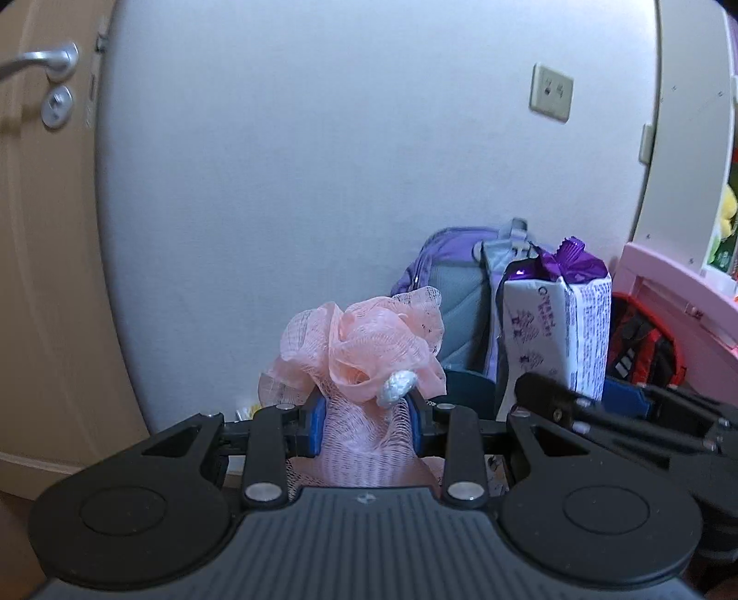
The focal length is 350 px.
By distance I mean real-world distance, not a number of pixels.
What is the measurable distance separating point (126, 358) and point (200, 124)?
498 millimetres

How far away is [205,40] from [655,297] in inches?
35.33

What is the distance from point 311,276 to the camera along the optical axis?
1.844 feet

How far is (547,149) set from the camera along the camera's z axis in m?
0.484

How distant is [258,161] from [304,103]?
11.1 centimetres

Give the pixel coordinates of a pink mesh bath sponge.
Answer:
(365, 355)

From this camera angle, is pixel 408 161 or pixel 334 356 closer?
pixel 334 356

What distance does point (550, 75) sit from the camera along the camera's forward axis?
418 millimetres

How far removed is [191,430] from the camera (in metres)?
0.085

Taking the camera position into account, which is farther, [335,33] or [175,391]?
[175,391]

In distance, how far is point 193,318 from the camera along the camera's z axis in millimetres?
578

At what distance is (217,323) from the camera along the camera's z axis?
587 mm

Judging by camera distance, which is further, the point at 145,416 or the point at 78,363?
the point at 145,416

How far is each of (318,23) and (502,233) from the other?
1.376 feet

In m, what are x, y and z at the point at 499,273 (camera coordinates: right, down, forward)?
(0.189, -0.049, 0.457)

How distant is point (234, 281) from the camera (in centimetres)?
55.4

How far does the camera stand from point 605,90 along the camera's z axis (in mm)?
424

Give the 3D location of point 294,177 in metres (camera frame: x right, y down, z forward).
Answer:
(-0.104, -0.194, 0.484)
